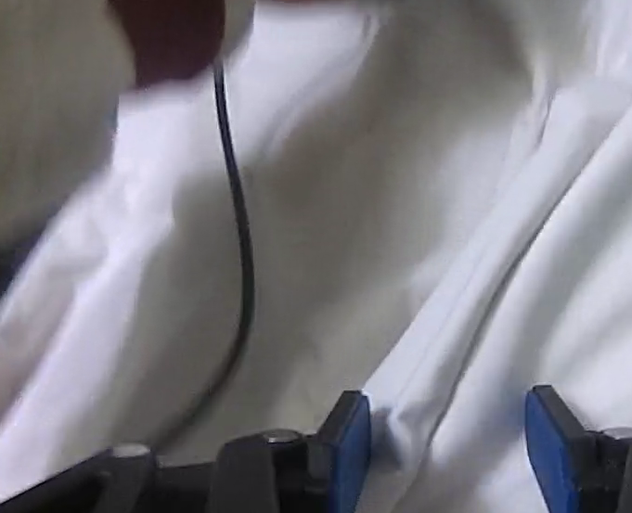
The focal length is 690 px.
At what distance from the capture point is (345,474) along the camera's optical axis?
0.342 ft

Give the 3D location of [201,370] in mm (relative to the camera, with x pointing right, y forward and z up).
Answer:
(-42, 247, -41)

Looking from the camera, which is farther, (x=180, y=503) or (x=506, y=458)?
(x=506, y=458)

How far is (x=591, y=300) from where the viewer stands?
174 mm

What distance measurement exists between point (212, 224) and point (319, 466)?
19.4cm

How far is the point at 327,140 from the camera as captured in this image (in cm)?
28.0

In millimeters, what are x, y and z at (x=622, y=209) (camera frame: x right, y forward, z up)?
(86, 180, 13)

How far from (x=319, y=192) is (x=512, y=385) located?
0.415 feet

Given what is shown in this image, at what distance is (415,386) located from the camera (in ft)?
0.536

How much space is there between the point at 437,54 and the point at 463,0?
3.8 centimetres

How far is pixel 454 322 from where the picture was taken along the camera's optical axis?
6.85 inches

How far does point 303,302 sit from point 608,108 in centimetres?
12.2

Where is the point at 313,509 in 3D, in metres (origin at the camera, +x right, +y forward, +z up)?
(-0.001, 0.098, -0.037)

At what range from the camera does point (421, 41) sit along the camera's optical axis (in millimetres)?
291

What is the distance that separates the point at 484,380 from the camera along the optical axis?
0.543 feet

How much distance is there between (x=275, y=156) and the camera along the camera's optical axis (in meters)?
0.289

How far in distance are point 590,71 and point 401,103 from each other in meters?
0.080

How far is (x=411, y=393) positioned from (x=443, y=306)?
3.1 centimetres

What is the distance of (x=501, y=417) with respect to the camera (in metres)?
0.160
